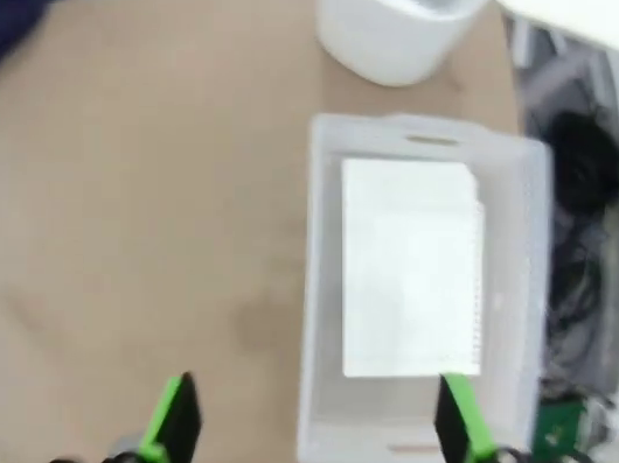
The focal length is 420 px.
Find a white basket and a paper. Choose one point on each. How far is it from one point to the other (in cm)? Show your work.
White basket: at (361, 423), depth ≈ 40.1 cm
Paper: at (412, 214), depth ≈ 40.4 cm
Gap across the image ≈ 21.3 cm
Depth gap = 40.4 - 40.1 = 0.3 cm
Straight-line distance = √(gap across the image² + depth gap²) = √(21.3² + 0.3²) = 21.3 cm
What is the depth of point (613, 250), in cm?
132.1
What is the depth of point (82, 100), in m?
0.380
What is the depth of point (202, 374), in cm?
39.3
